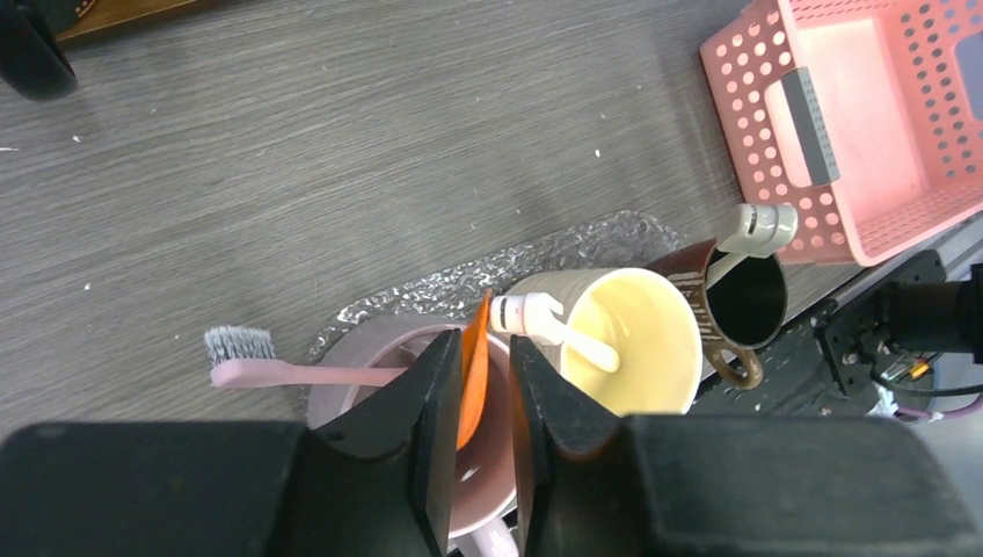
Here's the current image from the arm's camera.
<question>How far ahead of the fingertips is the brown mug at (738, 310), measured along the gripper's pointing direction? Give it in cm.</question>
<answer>I'd say 10.5 centimeters.</answer>
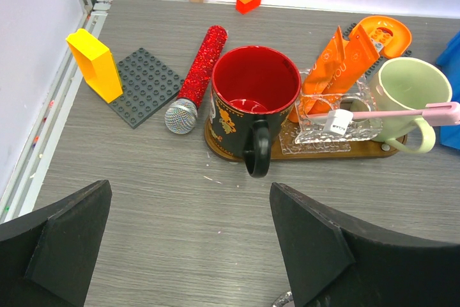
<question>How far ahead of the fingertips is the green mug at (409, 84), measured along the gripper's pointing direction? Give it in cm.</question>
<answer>I'd say 23.6 centimeters.</answer>
